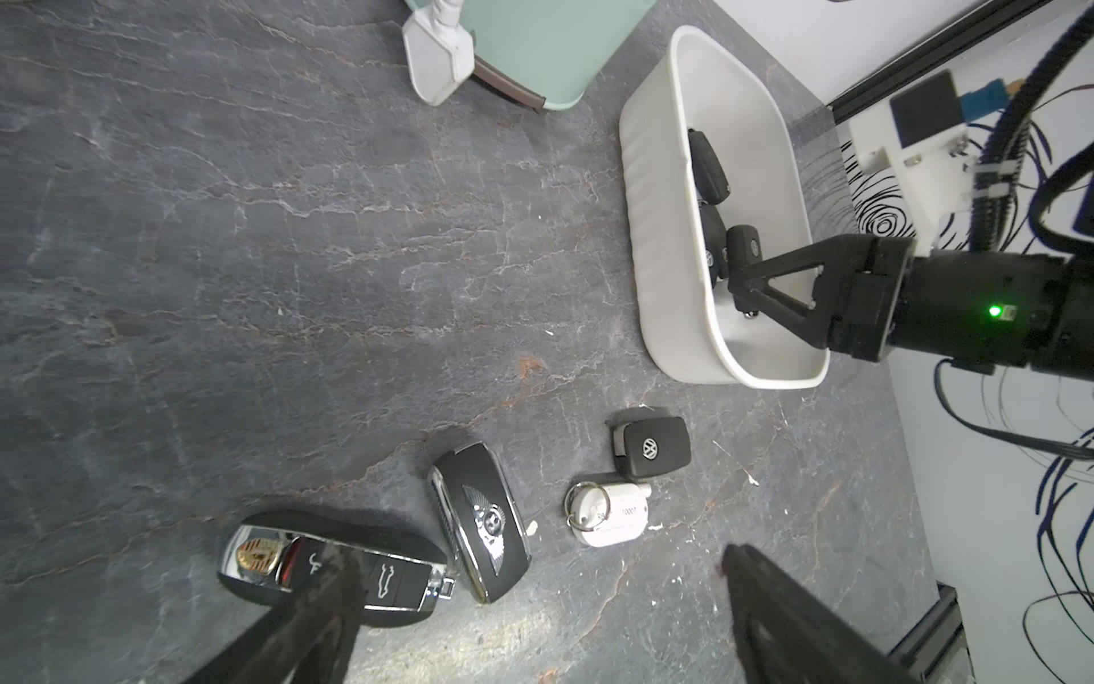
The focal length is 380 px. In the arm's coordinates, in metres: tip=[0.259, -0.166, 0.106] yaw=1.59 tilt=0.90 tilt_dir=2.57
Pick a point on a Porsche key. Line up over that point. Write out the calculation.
Porsche key: pixel (331, 569)
Spot straight below the gripper: (418, 509)
Error right in the image ≈ -0.045 m
Error up in the image ≈ 0.002 m
Image right, in the arm's axes = (cos(yaw), sin(yaw)) = (cos(1.59), sin(1.59)) = (-0.019, 1.000)
Image up, in the arm's axes = (-sin(yaw), cos(yaw)) = (-1.000, -0.019)
Move = error right × image right + error up × image up = -0.045 × (-0.019, 1.000) + 0.002 × (-1.000, -0.019) = (-0.001, -0.045) m
Goal = tip + move = (0.259, -0.166) + (-0.001, -0.045) = (0.258, -0.211) m
Distance to move = √((-0.001)² + (-0.045)²) = 0.045 m
Lined up before the move (within 0.02 m)? 0.045 ≥ 0.02, so no
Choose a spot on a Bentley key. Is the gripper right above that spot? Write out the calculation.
Bentley key: pixel (478, 521)
Spot straight below the gripper: (418, 509)
Error right in the image ≈ 0.021 m
Error up in the image ≈ -0.004 m
Image right, in the arm's axes = (cos(yaw), sin(yaw)) = (cos(1.59), sin(1.59)) = (-0.019, 1.000)
Image up, in the arm's axes = (-sin(yaw), cos(yaw)) = (-1.000, -0.019)
Move = error right × image right + error up × image up = 0.021 × (-0.019, 1.000) + (-0.004) × (-1.000, -0.019) = (0.004, 0.021) m
Goal = tip + move = (0.259, -0.166) + (0.004, 0.021) = (0.263, -0.145) m
Distance to move = √(0.004² + 0.021²) = 0.021 m
Lined up (within 0.02 m)? 0.021 ≥ 0.02, so no
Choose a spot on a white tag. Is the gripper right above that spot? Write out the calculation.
White tag: pixel (609, 514)
Spot straight below the gripper: (418, 509)
Error right in the image ≈ 0.104 m
Error up in the image ≈ -0.011 m
Image right, in the arm's axes = (cos(yaw), sin(yaw)) = (cos(1.59), sin(1.59)) = (-0.019, 1.000)
Image up, in the arm's axes = (-sin(yaw), cos(yaw)) = (-1.000, -0.019)
Move = error right × image right + error up × image up = 0.104 × (-0.019, 1.000) + (-0.011) × (-1.000, -0.019) = (0.009, 0.104) m
Goal = tip + move = (0.259, -0.166) + (0.009, 0.104) = (0.268, -0.062) m
Distance to move = √(0.009² + 0.104²) = 0.104 m
Lined up (within 0.02 m)? 0.104 ≥ 0.02, so no
